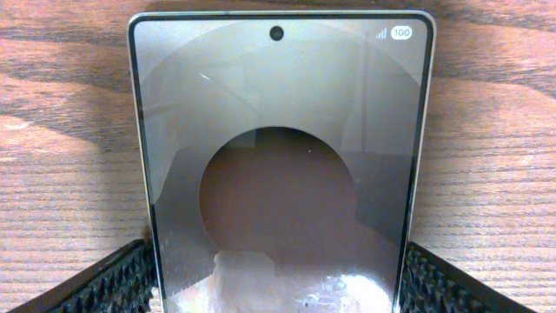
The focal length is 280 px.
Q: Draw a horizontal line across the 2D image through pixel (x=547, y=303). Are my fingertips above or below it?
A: Above.
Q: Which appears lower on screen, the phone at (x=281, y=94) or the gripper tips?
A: The gripper tips.
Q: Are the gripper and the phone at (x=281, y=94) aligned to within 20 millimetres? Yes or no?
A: No.
